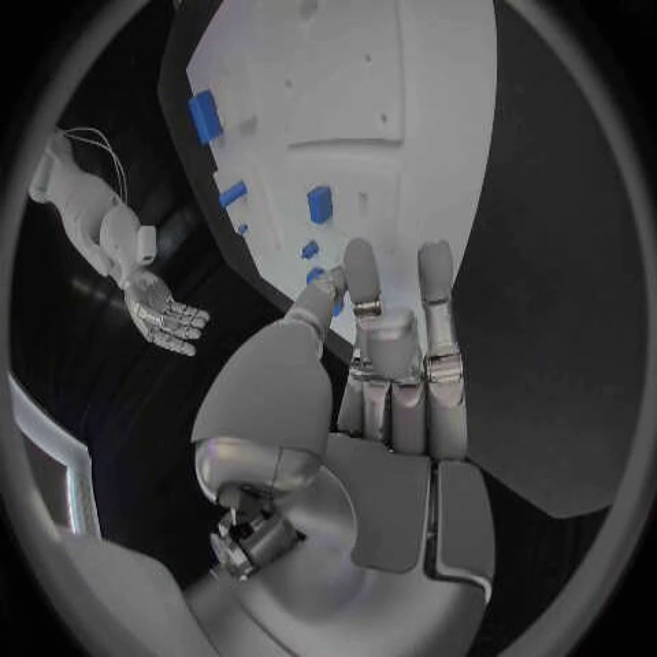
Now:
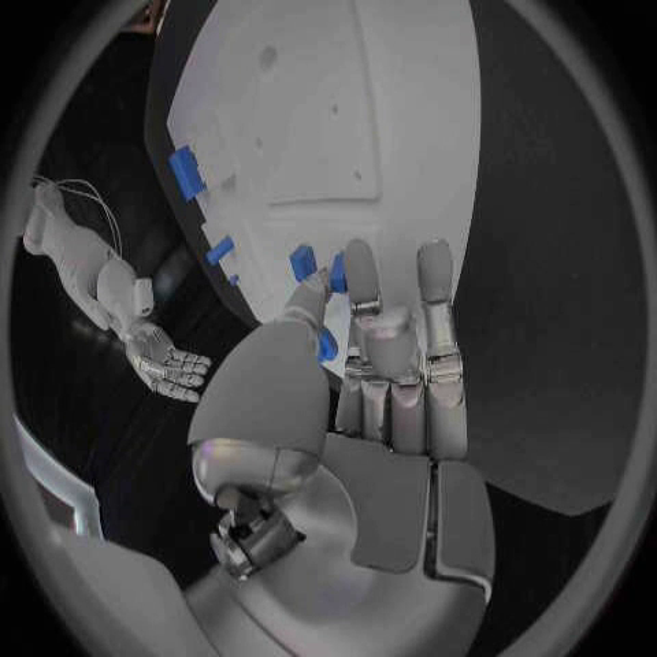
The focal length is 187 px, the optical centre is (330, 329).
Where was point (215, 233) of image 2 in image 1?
[228, 178]
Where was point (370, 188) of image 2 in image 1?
[394, 131]
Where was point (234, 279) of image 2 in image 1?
[242, 230]
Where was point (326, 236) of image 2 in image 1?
[346, 176]
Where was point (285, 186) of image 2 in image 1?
[309, 126]
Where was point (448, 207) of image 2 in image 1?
[465, 160]
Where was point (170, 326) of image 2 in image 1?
[171, 282]
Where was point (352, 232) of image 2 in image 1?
[372, 173]
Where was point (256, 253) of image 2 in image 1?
[269, 199]
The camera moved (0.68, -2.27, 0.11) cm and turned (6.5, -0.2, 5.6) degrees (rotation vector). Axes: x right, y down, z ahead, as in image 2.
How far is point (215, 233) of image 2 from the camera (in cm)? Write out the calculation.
Match in image 1: (228, 178)
Lens distortion: too large to triangulate
Depth by eye ≈ 24.6 cm
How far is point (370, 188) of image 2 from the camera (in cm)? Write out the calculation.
Match in image 1: (394, 131)
Lens distortion: too large to triangulate
Depth by eye ≈ 8.8 cm
